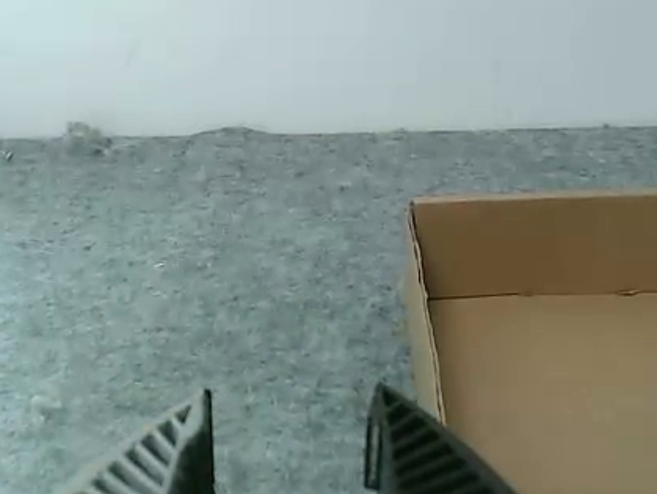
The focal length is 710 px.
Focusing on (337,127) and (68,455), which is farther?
(337,127)

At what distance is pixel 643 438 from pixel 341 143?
0.324m

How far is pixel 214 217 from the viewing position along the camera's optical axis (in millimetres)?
463

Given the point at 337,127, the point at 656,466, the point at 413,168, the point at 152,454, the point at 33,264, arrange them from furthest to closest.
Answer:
the point at 337,127 > the point at 413,168 > the point at 33,264 > the point at 656,466 > the point at 152,454

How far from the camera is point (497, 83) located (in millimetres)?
555

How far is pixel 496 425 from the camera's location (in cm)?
30.2

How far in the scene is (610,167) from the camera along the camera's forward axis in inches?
19.74

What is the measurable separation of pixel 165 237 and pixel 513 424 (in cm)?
24.5

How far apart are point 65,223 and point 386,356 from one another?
252 millimetres

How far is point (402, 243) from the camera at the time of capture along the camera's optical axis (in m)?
0.428

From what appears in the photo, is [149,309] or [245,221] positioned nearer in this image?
[149,309]

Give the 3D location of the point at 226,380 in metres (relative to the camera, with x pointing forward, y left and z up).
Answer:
(0.328, 0.048, -0.063)

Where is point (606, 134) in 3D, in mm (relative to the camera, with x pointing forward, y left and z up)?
(540, -204, 82)

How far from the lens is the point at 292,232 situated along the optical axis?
443 millimetres

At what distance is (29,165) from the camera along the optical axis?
1.787ft

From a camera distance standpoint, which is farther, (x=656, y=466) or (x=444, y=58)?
(x=444, y=58)

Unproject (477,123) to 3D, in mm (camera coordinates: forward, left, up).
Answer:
(575, -118, 98)

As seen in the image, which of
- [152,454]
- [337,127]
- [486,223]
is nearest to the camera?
[152,454]

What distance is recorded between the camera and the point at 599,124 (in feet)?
1.854

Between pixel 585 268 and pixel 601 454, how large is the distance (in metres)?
0.104

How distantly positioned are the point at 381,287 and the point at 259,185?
0.481 ft

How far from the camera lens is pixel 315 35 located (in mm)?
546

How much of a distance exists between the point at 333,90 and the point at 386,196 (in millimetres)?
134
